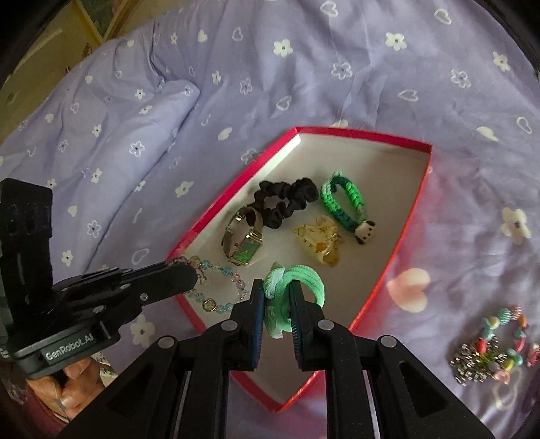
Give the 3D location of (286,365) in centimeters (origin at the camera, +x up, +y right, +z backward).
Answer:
(-10.3, 1.0, -13.7)

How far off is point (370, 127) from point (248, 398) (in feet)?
1.148

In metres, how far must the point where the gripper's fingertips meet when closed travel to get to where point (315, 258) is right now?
0.055

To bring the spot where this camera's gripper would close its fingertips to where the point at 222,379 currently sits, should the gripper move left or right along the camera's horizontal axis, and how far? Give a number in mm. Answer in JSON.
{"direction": "left", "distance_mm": 18}

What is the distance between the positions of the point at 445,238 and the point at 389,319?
89mm

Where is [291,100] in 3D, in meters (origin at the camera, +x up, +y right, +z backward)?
(0.260, 0.034, -0.352)

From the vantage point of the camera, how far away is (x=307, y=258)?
0.615 ft

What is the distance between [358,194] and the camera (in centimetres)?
19.0

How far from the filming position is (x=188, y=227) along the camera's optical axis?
289 mm

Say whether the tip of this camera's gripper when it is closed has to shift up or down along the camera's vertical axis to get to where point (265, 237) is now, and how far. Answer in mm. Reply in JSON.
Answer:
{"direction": "up", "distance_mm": 30}

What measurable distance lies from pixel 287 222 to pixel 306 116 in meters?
0.229

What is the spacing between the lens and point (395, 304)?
129mm

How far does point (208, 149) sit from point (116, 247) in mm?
294

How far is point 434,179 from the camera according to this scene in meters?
0.172

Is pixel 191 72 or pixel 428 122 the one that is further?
pixel 191 72

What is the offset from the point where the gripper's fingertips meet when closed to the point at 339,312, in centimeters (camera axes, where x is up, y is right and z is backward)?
(-2.6, 4.9, -1.8)

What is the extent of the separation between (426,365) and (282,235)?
0.180m

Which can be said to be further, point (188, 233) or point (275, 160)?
point (275, 160)

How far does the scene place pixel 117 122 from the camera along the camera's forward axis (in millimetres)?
497

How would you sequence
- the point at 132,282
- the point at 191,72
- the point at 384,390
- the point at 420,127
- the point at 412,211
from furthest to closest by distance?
the point at 191,72 → the point at 420,127 → the point at 412,211 → the point at 132,282 → the point at 384,390

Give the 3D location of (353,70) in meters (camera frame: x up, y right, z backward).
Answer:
(0.313, 0.153, -0.291)

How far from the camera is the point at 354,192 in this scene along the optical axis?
0.191 meters

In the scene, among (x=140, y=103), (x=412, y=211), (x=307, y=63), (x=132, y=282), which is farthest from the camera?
(x=140, y=103)

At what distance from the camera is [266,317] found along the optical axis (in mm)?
111

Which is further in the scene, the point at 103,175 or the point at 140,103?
the point at 140,103

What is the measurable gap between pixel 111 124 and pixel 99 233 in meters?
0.398

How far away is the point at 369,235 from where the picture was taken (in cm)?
16.5
